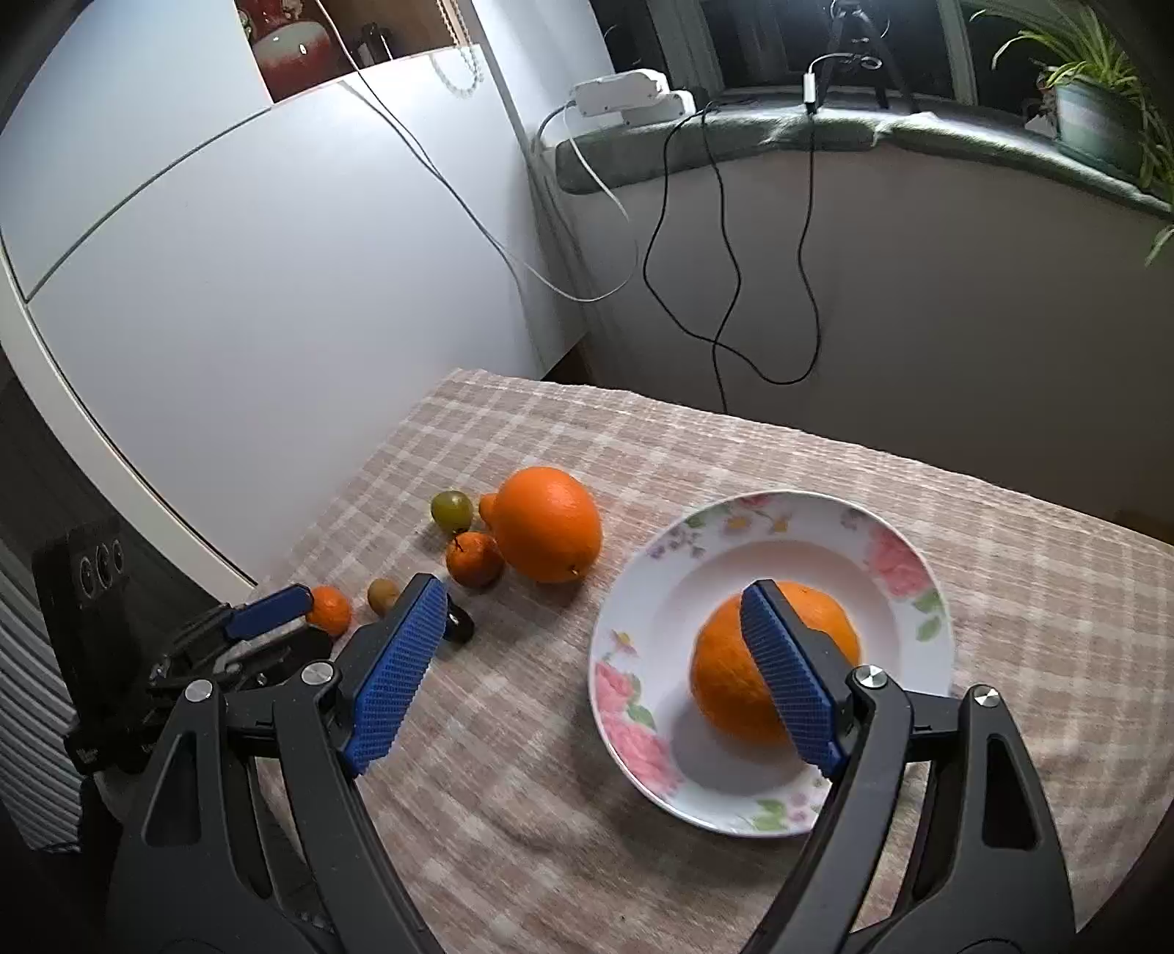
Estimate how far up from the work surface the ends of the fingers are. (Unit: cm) 12.5
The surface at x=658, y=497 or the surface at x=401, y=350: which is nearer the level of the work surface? surface at x=658, y=497
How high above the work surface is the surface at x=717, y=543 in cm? 2.2
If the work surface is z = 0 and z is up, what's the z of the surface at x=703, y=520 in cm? 3.1
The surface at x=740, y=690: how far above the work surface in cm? 5.9
